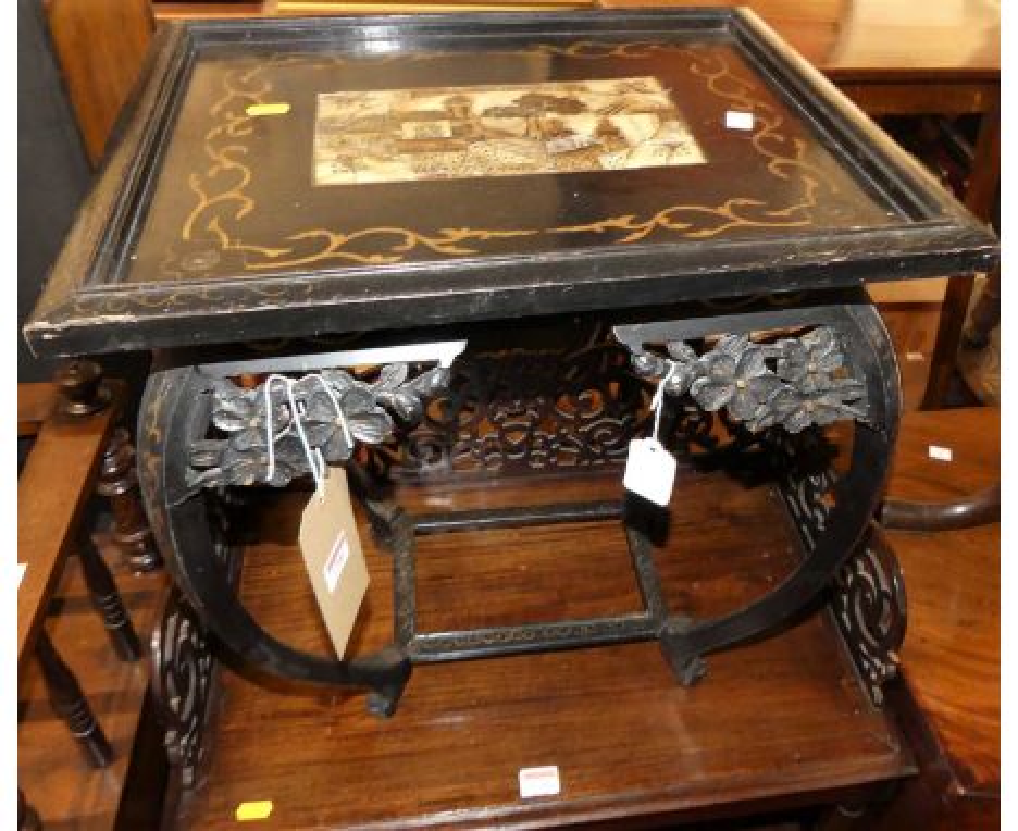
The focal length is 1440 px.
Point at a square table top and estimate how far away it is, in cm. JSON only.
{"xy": [483, 179], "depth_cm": 87.8}
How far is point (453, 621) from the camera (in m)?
1.099
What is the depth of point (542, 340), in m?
1.124
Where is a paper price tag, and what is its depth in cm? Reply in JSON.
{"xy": [333, 557], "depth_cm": 85.1}
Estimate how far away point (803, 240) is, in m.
0.804
